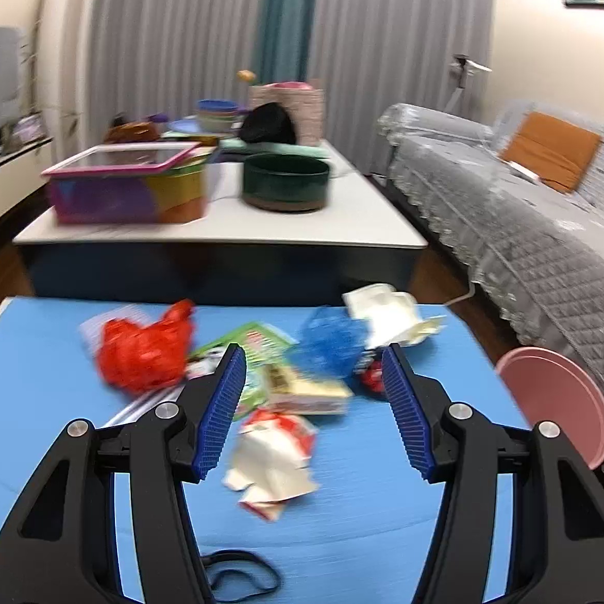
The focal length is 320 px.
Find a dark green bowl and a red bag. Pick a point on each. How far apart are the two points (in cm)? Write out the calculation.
Dark green bowl: at (287, 184), depth ≈ 41.8 cm
Red bag: at (138, 358), depth ≈ 24.1 cm
Difference across the image ≈ 22.7 cm
Depth difference = 41.8 - 24.1 = 17.7 cm
Distance = √(difference across the image² + depth difference²) = √(22.7² + 17.7²) = 28.8 cm
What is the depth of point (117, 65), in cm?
149.6
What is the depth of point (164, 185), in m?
0.345
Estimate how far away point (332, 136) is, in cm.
208.6
